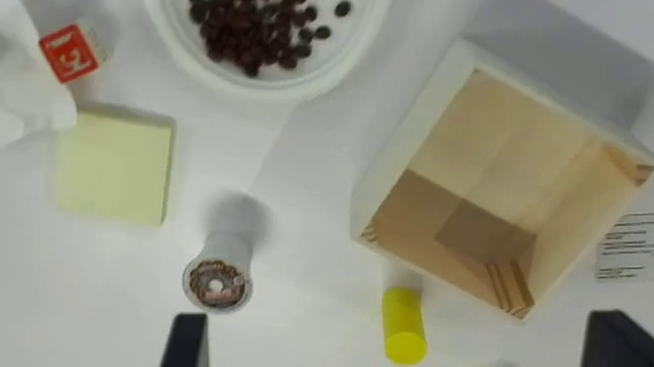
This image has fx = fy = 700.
Say how much deeper the spot at (294, 330) sits than the spot at (563, 103). Answer in cm. A rough figure will do. Just the number. 12
Report the depth value at the spot at (541, 355). Answer in cm. A rough figure will do. Just the number. 55
How far into the scene is the spot at (177, 54), counting from the camera (cm)? A rough figure will do. Just the number. 46
How far is the spot at (294, 330) away from the spot at (177, 54) (cm)? A rough figure will do. Just the number. 23
